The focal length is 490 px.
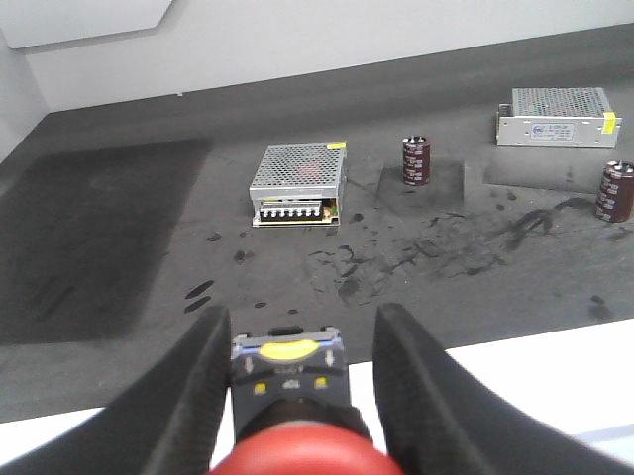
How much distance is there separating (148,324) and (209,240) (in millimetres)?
122

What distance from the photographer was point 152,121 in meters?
0.863

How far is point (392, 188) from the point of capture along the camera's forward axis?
56.9cm

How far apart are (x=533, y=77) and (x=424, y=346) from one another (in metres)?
0.834

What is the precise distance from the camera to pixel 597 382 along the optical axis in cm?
30.6

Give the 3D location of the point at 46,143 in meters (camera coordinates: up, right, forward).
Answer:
(0.123, -0.437, 0.836)

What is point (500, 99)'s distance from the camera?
74.6 centimetres

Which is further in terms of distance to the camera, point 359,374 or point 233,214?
point 233,214

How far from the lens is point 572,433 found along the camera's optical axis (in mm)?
292

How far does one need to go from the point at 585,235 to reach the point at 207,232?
378 millimetres

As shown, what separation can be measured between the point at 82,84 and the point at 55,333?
2.181 ft

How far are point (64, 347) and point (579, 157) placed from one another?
0.573 metres

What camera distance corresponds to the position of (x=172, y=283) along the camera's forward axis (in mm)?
474

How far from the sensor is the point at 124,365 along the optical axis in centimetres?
39.5

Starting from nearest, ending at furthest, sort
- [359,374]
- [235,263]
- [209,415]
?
1. [209,415]
2. [359,374]
3. [235,263]

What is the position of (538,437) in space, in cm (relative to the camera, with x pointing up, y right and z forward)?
(-2.8, 3.0, 6.3)

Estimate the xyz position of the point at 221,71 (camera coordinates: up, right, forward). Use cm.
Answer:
(28.4, -16.3, 96.4)

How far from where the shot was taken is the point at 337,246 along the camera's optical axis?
48.9 cm

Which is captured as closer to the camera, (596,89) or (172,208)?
(172,208)

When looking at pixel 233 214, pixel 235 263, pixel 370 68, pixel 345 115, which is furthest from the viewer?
pixel 370 68

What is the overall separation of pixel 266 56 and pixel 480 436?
96.0cm

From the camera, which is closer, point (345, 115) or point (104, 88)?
point (345, 115)

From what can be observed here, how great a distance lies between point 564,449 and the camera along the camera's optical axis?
6.1cm
